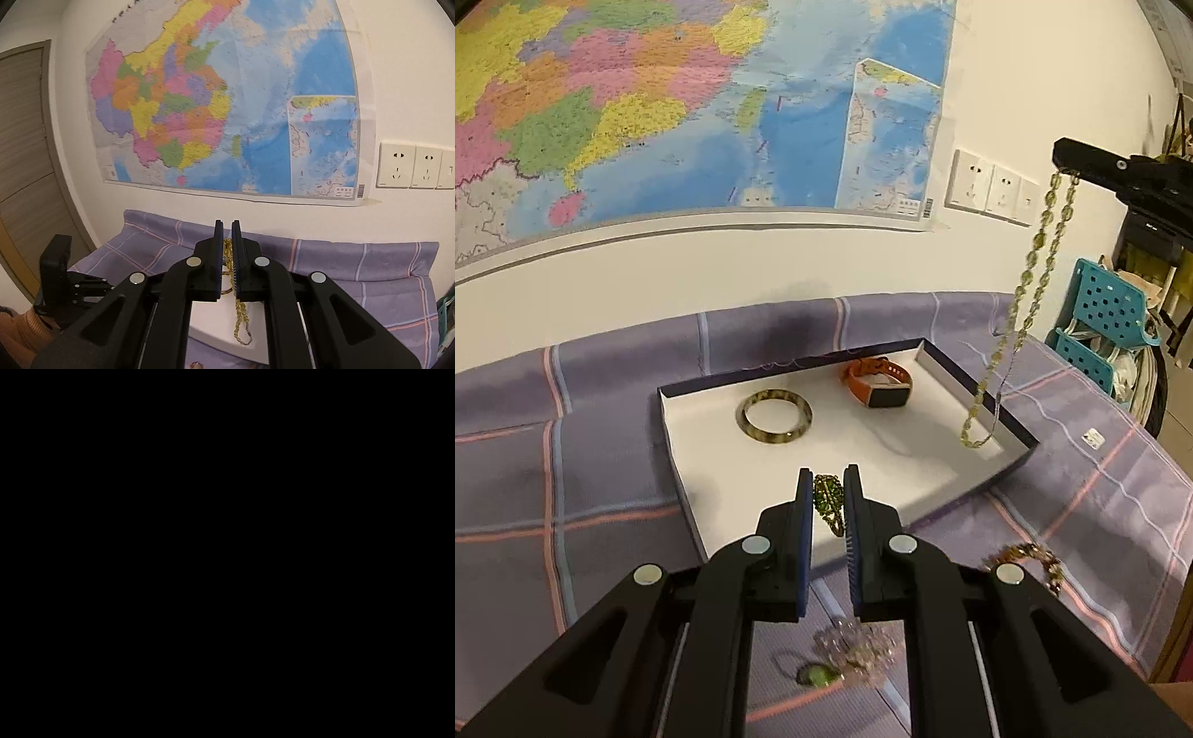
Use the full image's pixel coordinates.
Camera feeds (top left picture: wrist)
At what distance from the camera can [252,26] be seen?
24.4 cm

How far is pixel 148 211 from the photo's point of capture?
619mm

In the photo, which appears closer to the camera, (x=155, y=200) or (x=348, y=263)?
(x=348, y=263)

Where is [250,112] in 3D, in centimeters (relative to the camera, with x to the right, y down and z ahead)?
(4.2, -13.5, 32.3)

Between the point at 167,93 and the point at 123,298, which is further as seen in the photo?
the point at 167,93

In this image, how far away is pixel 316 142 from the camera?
11.54 inches

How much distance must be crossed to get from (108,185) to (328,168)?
0.85 meters

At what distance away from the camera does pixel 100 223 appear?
3.382ft

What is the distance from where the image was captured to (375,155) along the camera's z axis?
24.7cm

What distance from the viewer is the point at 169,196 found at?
0.53m

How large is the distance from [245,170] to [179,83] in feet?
0.81

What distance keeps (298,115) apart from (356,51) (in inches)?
6.78

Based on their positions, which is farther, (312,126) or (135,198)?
(135,198)

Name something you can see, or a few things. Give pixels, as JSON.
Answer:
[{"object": "long gold chain", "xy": [240, 318]}, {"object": "door", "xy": [12, 167]}]

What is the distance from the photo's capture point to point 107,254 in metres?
0.46

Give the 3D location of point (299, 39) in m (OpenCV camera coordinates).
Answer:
(0.128, -0.250, 0.224)

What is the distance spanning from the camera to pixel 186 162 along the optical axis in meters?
0.44

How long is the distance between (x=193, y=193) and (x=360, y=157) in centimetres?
39.9
